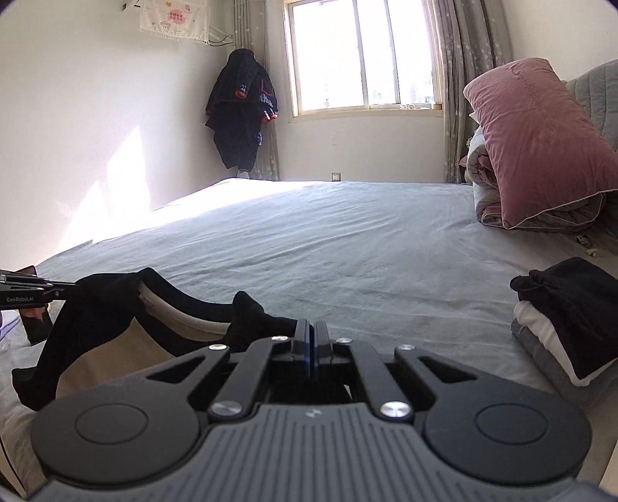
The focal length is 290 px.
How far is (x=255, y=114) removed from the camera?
2311mm

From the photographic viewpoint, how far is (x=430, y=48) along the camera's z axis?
73.96 inches

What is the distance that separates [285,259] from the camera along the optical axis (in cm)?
68.0

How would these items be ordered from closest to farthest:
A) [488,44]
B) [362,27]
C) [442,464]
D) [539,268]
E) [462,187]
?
[442,464] → [539,268] → [462,187] → [488,44] → [362,27]

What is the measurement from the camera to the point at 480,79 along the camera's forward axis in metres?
0.767

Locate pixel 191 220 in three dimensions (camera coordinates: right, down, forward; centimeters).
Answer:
(-49.5, -15.0, 111.0)

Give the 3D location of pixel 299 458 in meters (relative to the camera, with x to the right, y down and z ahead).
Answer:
(-0.002, 0.036, 0.042)

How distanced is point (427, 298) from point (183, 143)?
7.802 ft

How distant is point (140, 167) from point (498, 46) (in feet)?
9.897

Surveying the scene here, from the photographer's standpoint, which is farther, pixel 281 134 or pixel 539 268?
pixel 281 134

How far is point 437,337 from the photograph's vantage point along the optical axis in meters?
0.381

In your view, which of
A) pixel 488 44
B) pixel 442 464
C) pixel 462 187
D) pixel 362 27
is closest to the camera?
pixel 442 464

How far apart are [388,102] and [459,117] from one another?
71.8 centimetres

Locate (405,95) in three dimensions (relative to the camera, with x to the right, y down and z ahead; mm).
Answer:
(853, -1461, 2225)

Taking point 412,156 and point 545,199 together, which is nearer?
point 545,199

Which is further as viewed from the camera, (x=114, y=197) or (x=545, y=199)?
(x=114, y=197)

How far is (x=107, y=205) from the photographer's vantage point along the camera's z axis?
1.605 metres

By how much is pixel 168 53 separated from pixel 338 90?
1.596 meters

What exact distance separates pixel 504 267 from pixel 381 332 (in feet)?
1.148

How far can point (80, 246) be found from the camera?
3.061ft

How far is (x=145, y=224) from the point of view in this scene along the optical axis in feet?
3.689

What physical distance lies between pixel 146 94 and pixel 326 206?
1.811m

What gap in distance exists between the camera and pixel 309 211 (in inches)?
41.46
